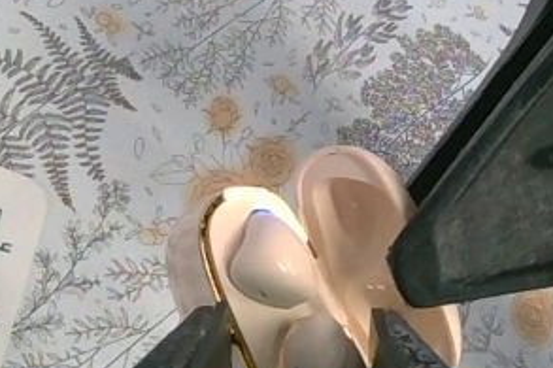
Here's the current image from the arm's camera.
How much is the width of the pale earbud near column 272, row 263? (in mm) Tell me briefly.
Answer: The width across the pale earbud near column 272, row 263 works out to 15 mm.
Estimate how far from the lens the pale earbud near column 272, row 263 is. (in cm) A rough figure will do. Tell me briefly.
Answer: The distance from the camera to the pale earbud near column 272, row 263 is 14 cm.
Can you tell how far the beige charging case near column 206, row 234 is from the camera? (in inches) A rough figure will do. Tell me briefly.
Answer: The beige charging case near column 206, row 234 sits 6 in from the camera.
